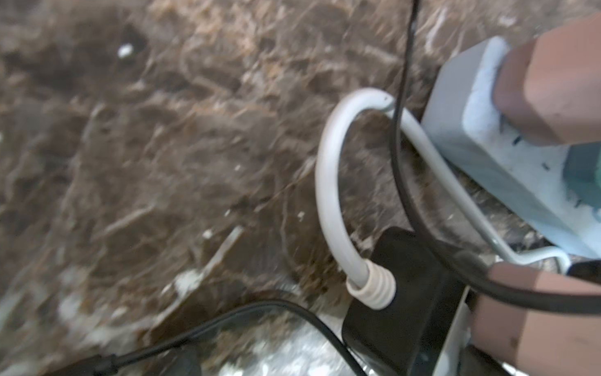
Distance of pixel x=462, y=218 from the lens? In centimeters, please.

15 centimeters

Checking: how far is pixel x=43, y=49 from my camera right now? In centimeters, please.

8 centimeters

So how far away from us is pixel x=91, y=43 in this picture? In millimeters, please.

86 millimeters

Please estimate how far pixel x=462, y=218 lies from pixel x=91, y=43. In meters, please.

0.17 meters

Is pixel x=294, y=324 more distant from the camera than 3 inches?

yes

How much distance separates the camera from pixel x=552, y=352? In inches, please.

2 inches

